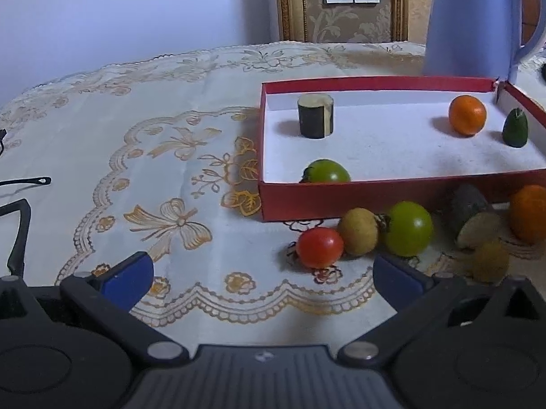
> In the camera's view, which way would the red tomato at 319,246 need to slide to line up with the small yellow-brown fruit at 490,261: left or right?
right
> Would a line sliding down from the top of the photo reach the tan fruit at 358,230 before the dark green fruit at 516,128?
no
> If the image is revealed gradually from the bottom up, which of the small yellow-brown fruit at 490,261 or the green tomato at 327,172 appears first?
the small yellow-brown fruit
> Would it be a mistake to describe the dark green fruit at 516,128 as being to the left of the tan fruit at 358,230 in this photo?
yes
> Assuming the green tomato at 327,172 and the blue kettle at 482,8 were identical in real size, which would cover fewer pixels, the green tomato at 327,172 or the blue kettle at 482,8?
the blue kettle
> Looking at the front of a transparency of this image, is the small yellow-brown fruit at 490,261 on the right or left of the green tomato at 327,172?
right
